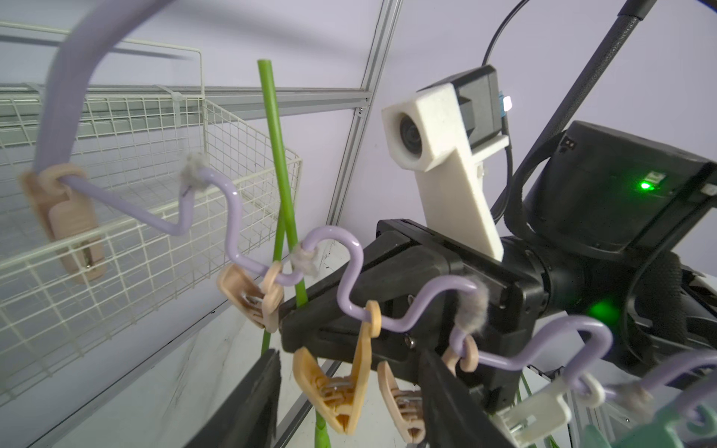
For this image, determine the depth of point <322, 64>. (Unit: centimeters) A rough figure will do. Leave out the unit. 46
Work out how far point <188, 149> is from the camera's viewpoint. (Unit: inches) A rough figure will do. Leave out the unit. 13
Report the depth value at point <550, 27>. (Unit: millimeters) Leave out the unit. 438
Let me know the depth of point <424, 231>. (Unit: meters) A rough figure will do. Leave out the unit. 0.16
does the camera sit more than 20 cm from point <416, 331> No.
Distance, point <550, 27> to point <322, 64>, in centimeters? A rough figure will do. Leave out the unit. 40
